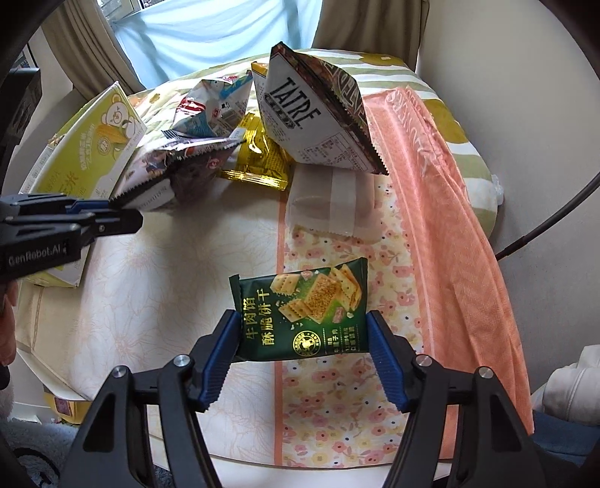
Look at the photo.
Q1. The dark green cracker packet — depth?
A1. 0.117 meters

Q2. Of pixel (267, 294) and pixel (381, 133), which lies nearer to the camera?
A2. pixel (267, 294)

